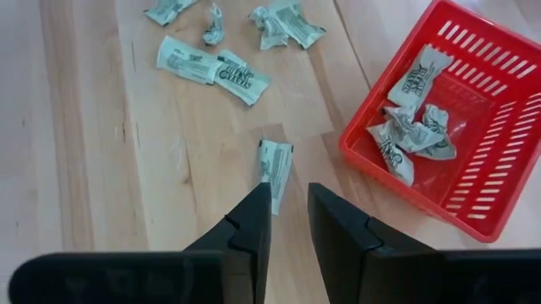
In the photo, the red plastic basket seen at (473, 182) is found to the right of the gripper.
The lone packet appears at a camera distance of 23 centimetres.
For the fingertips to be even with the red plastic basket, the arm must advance 9 centimetres.
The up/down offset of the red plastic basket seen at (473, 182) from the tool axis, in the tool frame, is 4 centimetres down.
